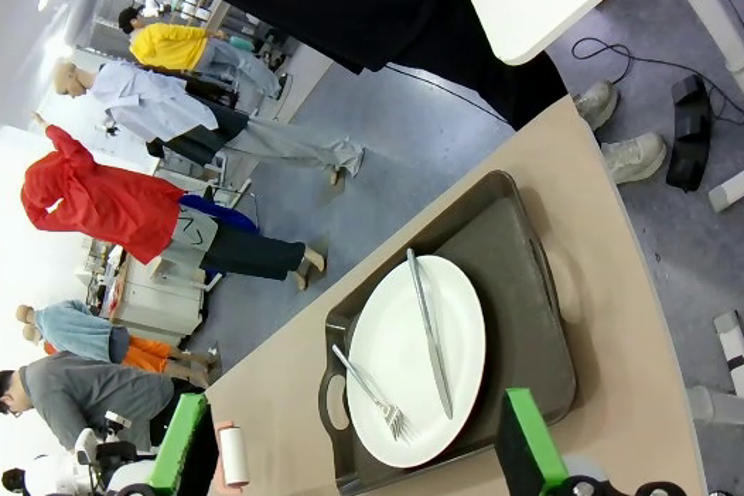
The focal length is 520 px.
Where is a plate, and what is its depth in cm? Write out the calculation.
Position in the image: (417, 346)
Endpoints: (406, 466), (425, 258)
Apparent size = √((425 − 406)² + (466 − 258)²) = 209 px
True size ≈ 25.2 cm
Distance = focal length × true size / apparent size = 520 × 25.2 / 209 = 62.7 cm
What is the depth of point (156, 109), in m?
2.231
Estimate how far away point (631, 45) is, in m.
1.436
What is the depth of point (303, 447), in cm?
81.2
